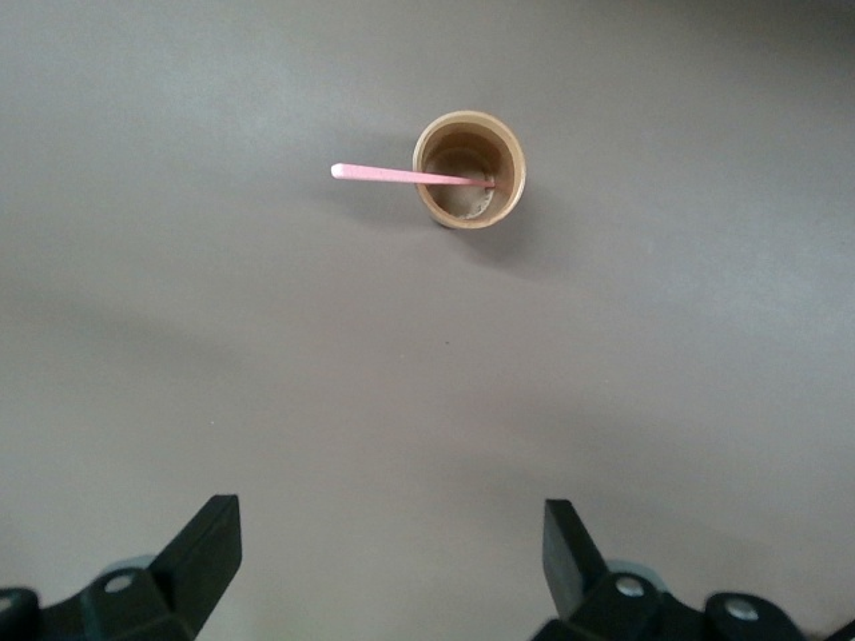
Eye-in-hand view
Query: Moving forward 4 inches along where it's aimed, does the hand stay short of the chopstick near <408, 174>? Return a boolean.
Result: true
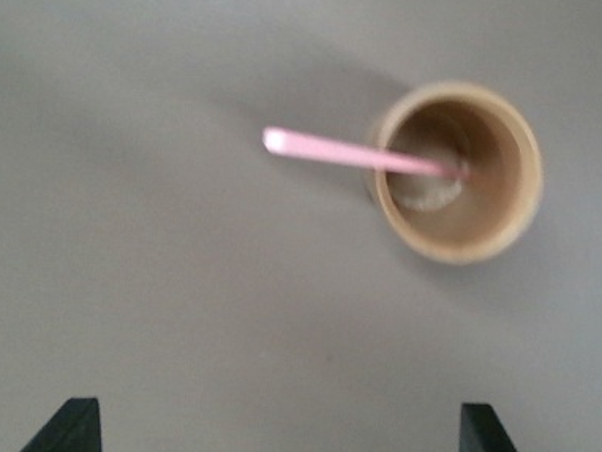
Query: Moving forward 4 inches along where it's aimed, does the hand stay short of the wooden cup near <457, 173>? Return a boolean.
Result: true
